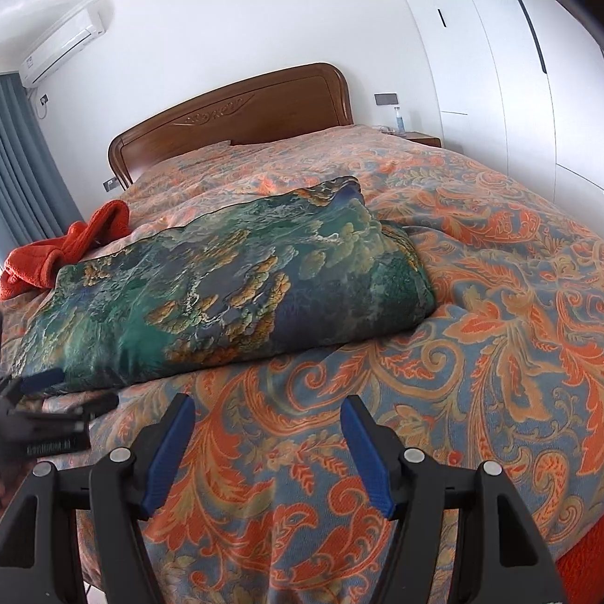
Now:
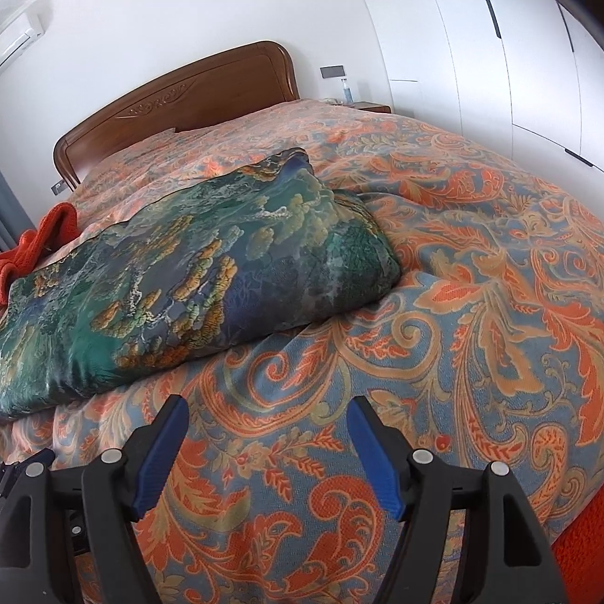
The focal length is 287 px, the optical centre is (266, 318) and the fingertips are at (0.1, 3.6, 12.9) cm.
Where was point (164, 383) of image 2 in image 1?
[206, 380]
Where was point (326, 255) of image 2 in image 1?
[370, 282]
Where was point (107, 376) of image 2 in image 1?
[155, 367]
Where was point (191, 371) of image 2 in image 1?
[235, 371]
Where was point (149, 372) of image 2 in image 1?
[197, 368]
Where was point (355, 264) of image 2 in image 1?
[395, 293]
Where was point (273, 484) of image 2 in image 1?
[298, 477]
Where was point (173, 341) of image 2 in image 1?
[225, 342]
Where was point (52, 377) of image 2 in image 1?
[98, 362]
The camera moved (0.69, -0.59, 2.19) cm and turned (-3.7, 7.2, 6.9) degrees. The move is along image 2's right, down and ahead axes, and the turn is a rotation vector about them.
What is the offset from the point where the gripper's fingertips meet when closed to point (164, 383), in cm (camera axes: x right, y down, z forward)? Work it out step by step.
Same point in image 1: (206, 380)
Lens distortion: too large to triangulate
Estimated depth ≈ 20.0 cm
Right of the camera ≈ -7.6 cm
Down from the camera ≈ 4.8 cm
Offset = (right, down, depth) − fingertips = (-7.6, 4.8, 20.0) − (0.1, 3.6, 12.9) = (-7.7, 1.2, 7.1) cm
Would closing now pinch that exact spot? no
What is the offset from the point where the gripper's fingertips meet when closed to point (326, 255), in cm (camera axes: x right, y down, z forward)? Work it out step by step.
Same point in image 1: (370, 282)
Lens distortion: small
Without the rotation = (370, 282) rotated by (3.7, -7.2, -6.9) degrees = (326, 255)
Shift in x = 326 − 326 = 0 px, too small to triangulate
Estimated depth ≈ 18.8 cm
Right of the camera ≈ 4.0 cm
Down from the camera ≈ -4.3 cm
Offset = (right, down, depth) − fingertips = (4.0, -4.3, 18.8) − (0.1, 3.6, 12.9) = (3.9, -7.9, 5.9) cm
Would closing now pinch that exact spot? no
